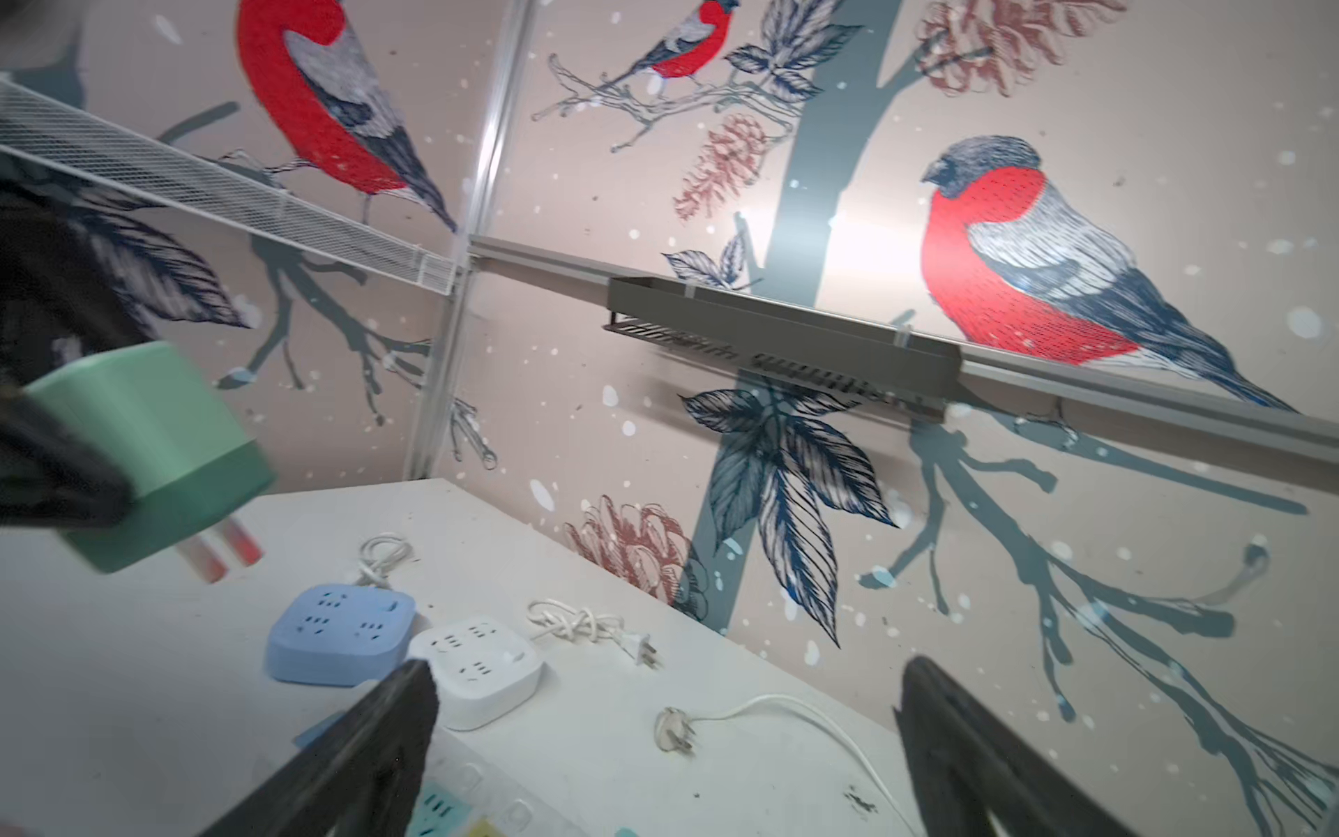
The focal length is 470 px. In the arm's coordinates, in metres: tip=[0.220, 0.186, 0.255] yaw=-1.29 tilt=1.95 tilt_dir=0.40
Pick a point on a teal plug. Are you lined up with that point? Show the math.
Teal plug: pixel (132, 399)
Spot straight below the gripper: below the image
Gap right in the image ≈ -0.138 m
Gap up in the image ≈ 0.026 m
Image right, in the arm's axes = (cos(yaw), sin(yaw)) = (cos(-1.29), sin(-1.29)) = (0.277, -0.961)
Image up, in the arm's axes = (-sin(yaw), cos(yaw)) = (0.961, 0.277)
Move = gap right * image right + gap up * image up = -0.138 * (0.277, -0.961) + 0.026 * (0.961, 0.277) = (-0.013, 0.140) m
Target = tip + move = (0.220, 0.186) + (-0.013, 0.140) = (0.207, 0.326) m
Length of the move = sqrt((-0.013)^2 + 0.140^2) = 0.141 m
Lined up (within 0.02 m)? 0.141 >= 0.02, so no
